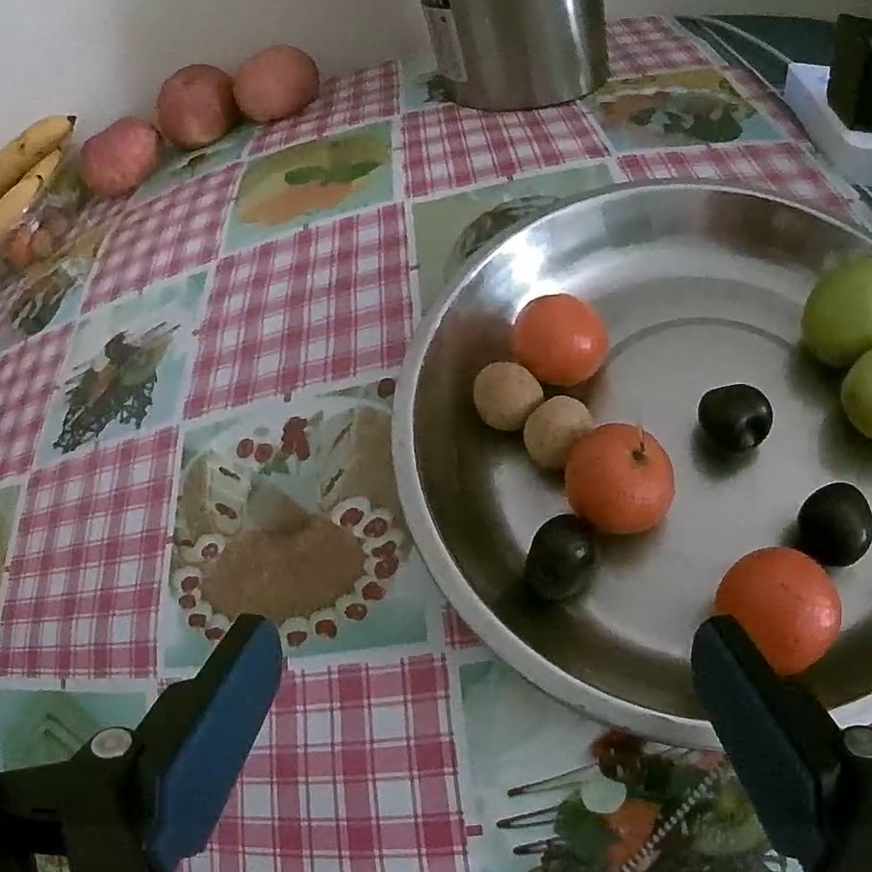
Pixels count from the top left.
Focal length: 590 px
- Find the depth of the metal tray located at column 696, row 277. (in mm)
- Depth: 247 millimeters.
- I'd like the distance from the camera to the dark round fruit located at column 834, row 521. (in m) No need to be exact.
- It's about 0.17 meters away.
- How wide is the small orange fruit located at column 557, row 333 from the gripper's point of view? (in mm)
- 36 millimeters
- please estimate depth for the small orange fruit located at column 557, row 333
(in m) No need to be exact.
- The camera is 0.21 meters from the small orange fruit located at column 557, row 333.
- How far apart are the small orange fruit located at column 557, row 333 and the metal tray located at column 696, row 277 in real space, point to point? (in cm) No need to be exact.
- 9 centimeters or so.
